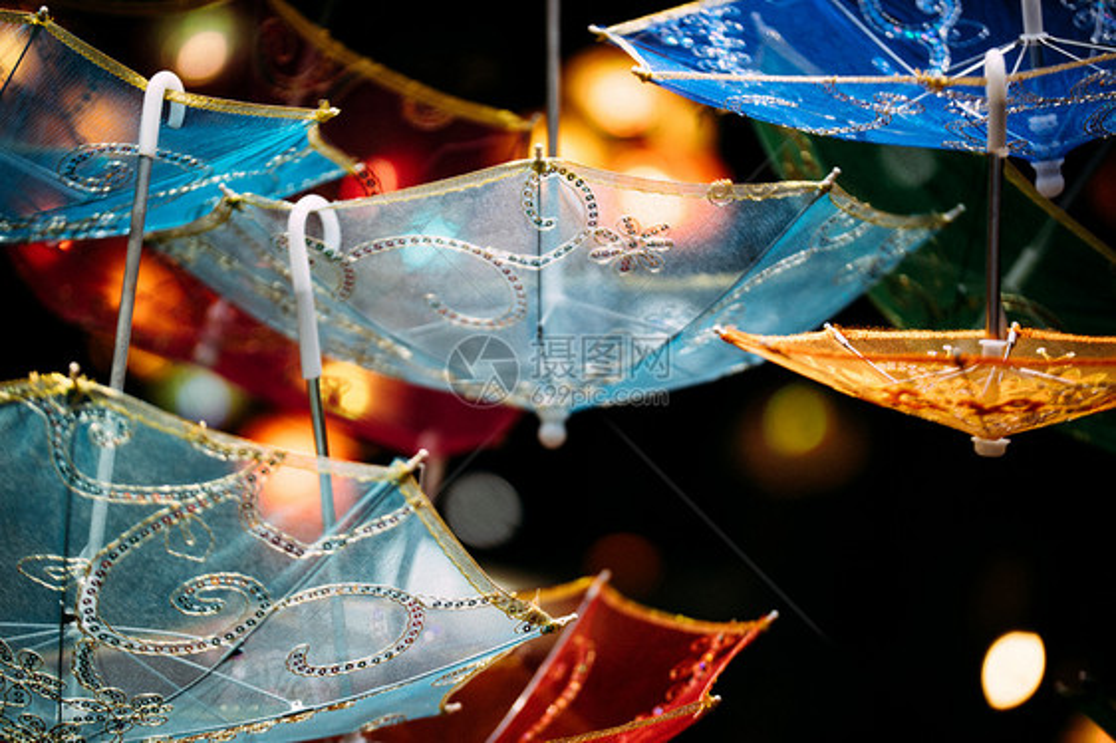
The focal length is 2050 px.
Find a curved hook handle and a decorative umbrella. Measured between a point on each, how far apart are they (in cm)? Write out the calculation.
Curved hook handle: pixel (304, 277), depth ~ 67.9 cm
Decorative umbrella: pixel (557, 277), depth ~ 71.6 cm
Offset across the image ~ 8.4 cm
Depth offset = 71.6 - 67.9 = 3.7 cm
Total distance = sqrt(offset across the image**2 + depth offset**2) = sqrt(8.4**2 + 3.7**2) = 9.2 cm
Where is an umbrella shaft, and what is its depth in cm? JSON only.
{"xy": [130, 273], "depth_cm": 68.2}
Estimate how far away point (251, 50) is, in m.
0.812
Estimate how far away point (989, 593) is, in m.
0.862
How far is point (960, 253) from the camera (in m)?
0.777
